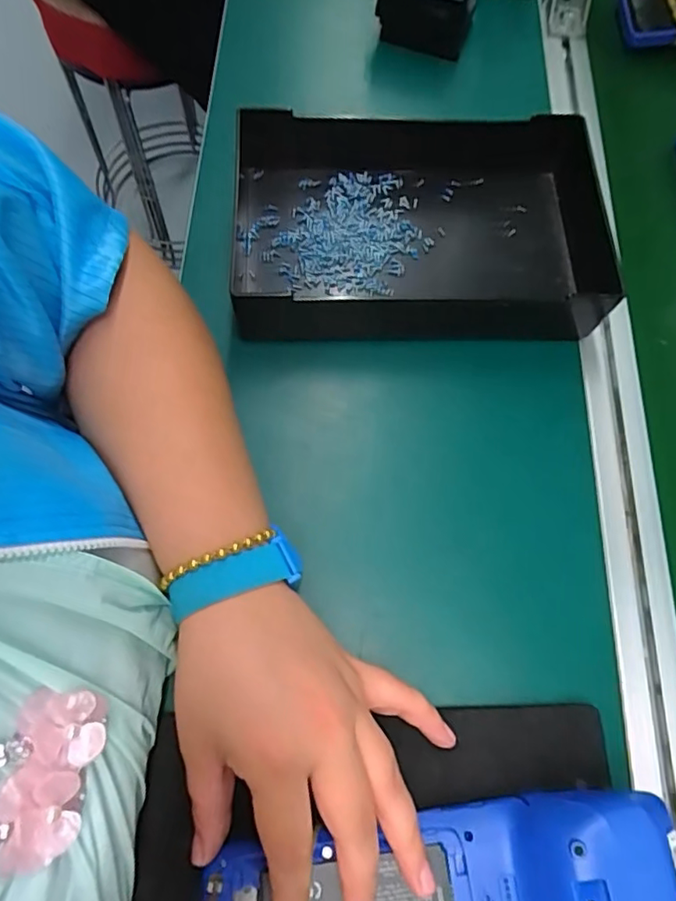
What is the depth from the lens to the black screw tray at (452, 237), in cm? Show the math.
Edge pixels: (233, 232), (611, 232)
Physical size parallel to the image plane ≈ 27.8 cm
Size in the image = 611 − 233 = 378 px
Focal length ≈ 570 px
Distance = focal length × physical size / size in the image = 570 × 27.8 / 378 = 41.9 cm
